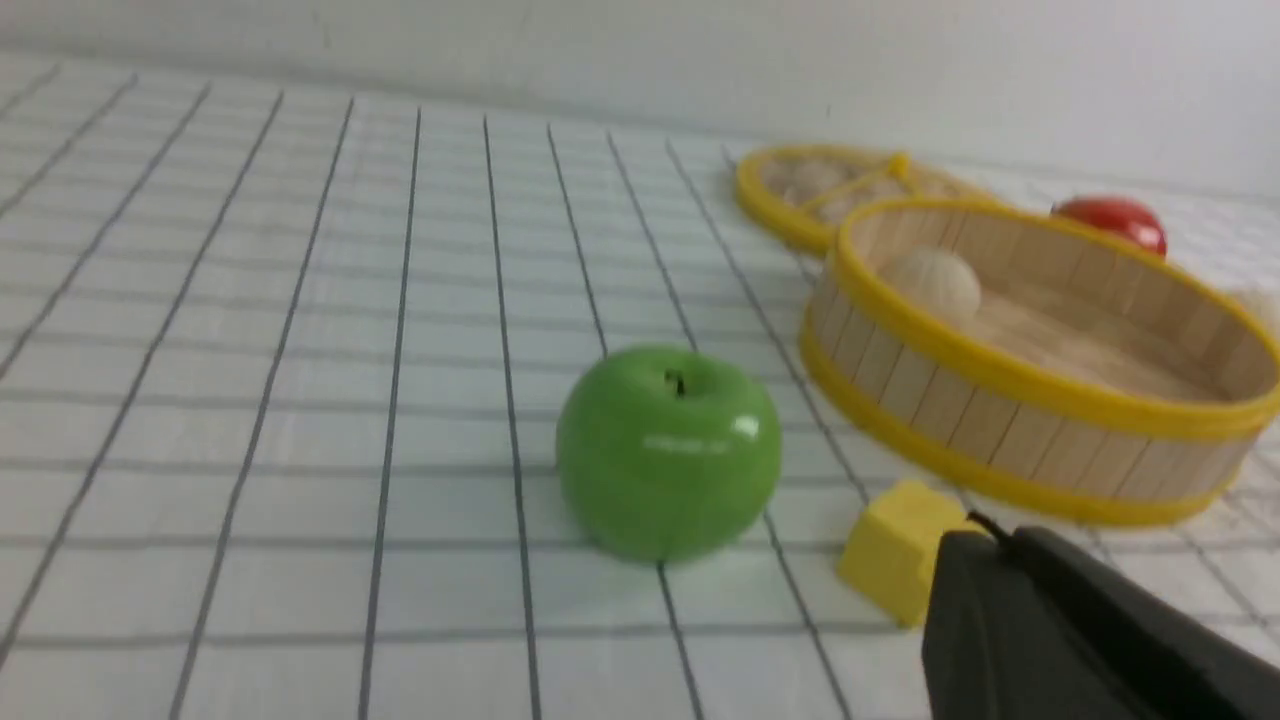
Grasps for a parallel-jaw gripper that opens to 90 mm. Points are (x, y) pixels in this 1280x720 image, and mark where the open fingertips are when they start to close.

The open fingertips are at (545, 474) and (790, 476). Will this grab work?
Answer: Yes

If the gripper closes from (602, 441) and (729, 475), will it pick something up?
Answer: No

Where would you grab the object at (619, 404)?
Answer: [[543, 426], [789, 491]]

